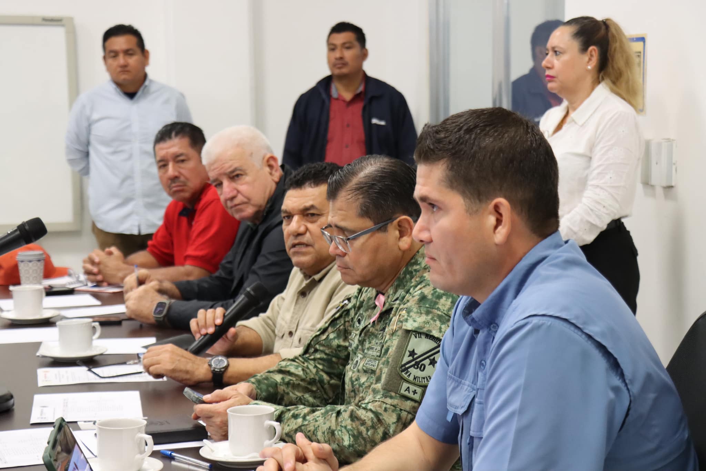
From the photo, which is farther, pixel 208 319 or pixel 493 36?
pixel 493 36

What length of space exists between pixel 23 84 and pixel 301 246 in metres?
3.84

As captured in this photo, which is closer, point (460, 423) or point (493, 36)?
point (460, 423)

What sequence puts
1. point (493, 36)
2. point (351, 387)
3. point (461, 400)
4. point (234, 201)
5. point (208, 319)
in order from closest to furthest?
point (461, 400) < point (351, 387) < point (208, 319) < point (234, 201) < point (493, 36)

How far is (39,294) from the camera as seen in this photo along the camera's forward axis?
8.42 feet

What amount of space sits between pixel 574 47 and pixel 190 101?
317 cm

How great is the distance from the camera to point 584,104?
8.91 feet

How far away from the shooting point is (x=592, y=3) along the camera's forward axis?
9.96 ft

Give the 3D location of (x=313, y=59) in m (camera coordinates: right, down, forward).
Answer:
(-0.29, -1.27, 5.54)

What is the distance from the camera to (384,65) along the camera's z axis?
5.77 m

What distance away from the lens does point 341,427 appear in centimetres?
146

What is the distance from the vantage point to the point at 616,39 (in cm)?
262

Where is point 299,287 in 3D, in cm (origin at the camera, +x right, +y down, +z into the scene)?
(-15, 15, 221)

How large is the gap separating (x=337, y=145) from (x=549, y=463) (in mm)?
4103

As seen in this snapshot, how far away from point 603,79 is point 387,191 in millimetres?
1413

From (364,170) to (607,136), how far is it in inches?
49.4

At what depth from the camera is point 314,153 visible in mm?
4926

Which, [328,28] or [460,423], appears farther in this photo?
[328,28]

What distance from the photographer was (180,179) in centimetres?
340

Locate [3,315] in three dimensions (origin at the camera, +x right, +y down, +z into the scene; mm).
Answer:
(-1149, 263, 2523)

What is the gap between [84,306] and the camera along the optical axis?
9.17ft

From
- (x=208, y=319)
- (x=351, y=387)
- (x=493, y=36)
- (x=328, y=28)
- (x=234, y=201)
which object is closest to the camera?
(x=351, y=387)

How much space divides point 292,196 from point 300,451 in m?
0.97
